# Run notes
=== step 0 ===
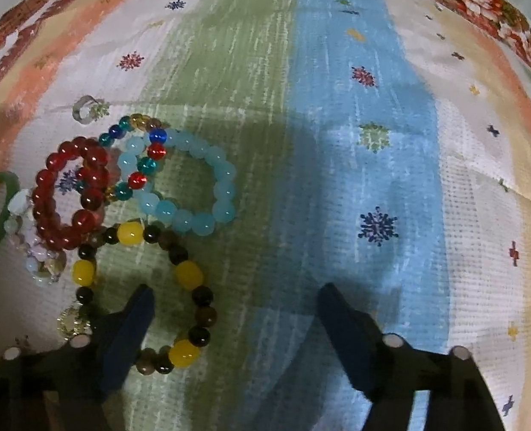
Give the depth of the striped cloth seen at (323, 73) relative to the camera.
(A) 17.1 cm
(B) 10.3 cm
(A)
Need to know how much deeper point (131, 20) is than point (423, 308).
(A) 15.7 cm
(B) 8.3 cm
(B)
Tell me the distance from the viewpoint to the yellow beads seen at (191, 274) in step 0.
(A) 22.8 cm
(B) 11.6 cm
(B)
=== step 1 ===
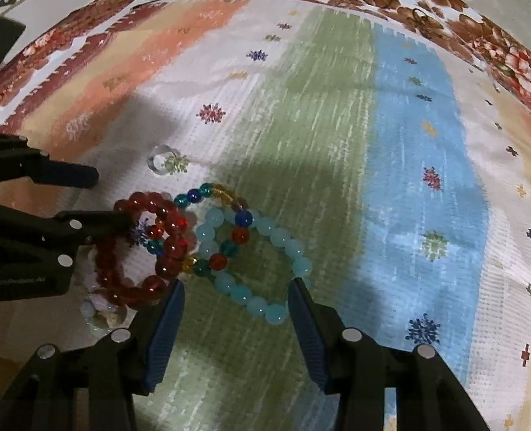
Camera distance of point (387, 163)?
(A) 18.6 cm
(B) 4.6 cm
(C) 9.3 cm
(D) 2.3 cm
(A)
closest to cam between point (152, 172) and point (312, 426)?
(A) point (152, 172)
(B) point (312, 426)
(B)
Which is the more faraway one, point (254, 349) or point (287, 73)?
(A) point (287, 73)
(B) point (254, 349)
(A)
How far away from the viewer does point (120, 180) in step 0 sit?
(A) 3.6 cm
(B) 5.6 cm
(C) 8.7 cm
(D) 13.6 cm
(D)
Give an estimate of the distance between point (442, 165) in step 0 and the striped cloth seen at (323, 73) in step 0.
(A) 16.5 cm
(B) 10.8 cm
(B)
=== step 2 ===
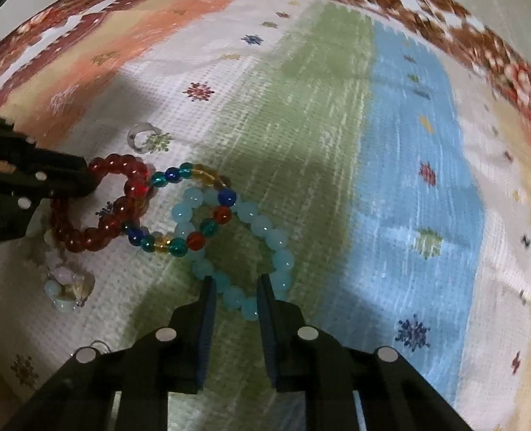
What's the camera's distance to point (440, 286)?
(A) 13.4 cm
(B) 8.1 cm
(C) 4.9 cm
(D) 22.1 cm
(A)
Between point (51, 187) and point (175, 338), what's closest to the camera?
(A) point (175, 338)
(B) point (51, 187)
(A)
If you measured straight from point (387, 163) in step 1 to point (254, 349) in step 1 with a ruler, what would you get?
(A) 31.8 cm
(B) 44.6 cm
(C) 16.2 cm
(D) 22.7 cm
(C)
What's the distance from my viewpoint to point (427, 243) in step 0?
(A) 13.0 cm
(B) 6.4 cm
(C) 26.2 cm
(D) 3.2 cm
(A)
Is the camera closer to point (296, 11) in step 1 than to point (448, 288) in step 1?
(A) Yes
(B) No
(B)
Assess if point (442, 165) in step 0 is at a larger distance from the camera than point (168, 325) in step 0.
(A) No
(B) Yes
(B)
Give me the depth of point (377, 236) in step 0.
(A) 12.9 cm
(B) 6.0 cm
(A)
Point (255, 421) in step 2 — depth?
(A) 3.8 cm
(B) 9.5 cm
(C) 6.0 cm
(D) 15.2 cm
(B)
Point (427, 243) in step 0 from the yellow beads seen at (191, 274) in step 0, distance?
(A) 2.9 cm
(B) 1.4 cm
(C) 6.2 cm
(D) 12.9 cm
(D)
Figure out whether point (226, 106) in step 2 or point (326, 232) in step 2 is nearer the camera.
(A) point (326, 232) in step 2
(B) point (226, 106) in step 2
(A)
